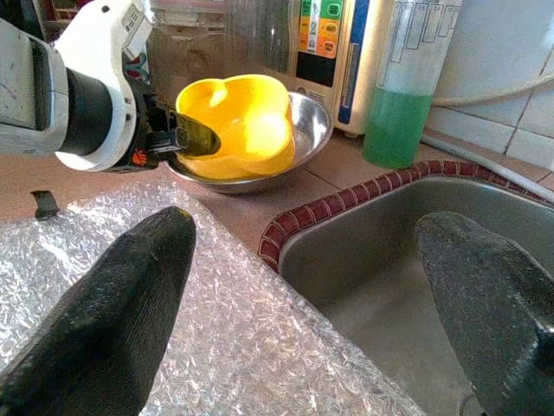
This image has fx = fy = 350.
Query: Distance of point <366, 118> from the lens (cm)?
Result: 39.9 cm
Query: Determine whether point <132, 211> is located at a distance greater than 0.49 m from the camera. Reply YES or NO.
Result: NO
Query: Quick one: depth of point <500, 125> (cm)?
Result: 44.9 cm
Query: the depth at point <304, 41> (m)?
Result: 0.434 m
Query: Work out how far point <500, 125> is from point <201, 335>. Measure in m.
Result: 0.462 m
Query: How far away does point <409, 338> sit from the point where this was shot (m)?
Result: 0.383 m
